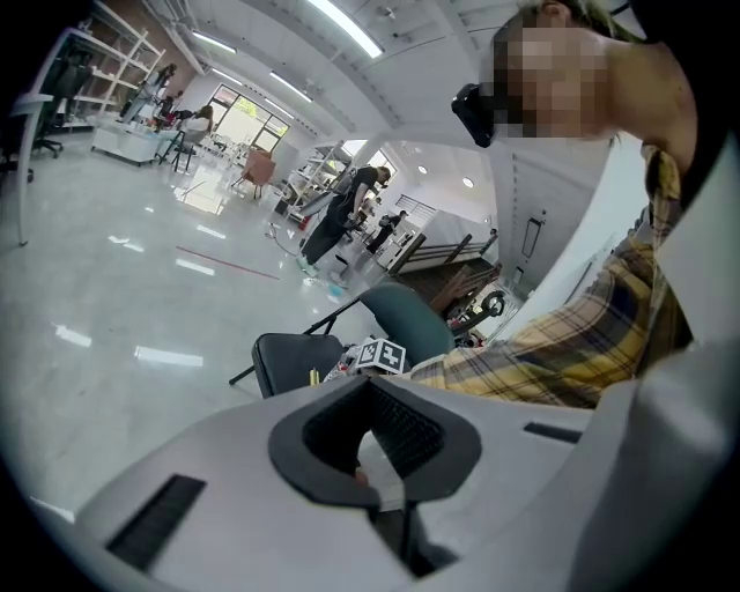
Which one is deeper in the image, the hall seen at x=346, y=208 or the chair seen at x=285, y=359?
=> The hall
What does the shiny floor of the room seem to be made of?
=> It seems to be polished or coated concrete.
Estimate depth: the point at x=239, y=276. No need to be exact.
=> 1.2 metres
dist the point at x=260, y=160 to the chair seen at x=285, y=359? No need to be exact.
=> 3.8 metres
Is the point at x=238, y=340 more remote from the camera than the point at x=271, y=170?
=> No
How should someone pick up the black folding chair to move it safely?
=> Hold its frame, keeping fingers clear of the hinges.
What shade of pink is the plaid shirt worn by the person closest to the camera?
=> It's not pink; it's mostly yellow and dark.
